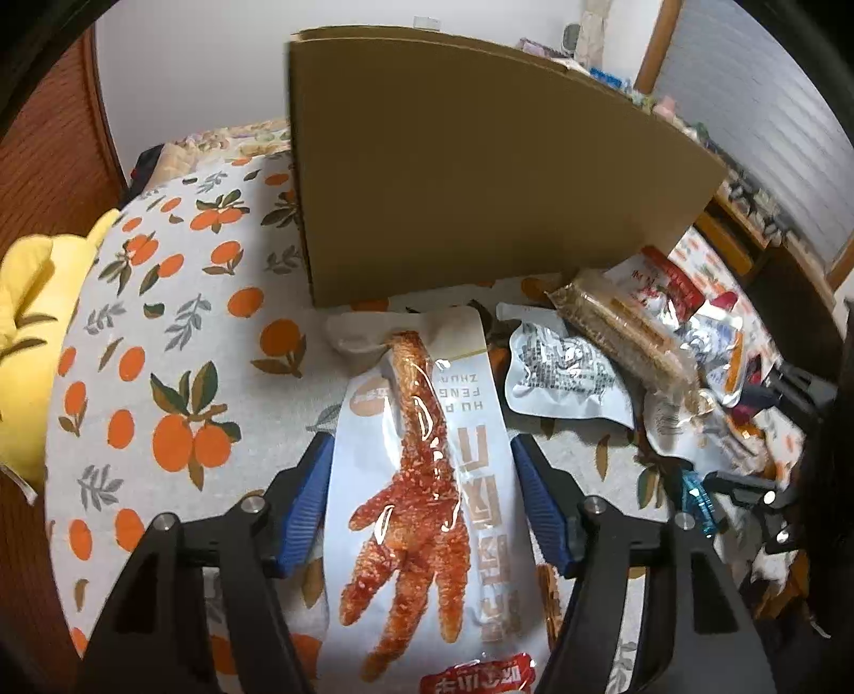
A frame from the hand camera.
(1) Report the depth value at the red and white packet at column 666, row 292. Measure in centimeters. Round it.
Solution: 19 centimeters
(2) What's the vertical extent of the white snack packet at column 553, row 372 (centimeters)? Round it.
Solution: 2 centimeters
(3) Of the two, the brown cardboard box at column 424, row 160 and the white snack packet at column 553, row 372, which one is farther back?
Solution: the white snack packet
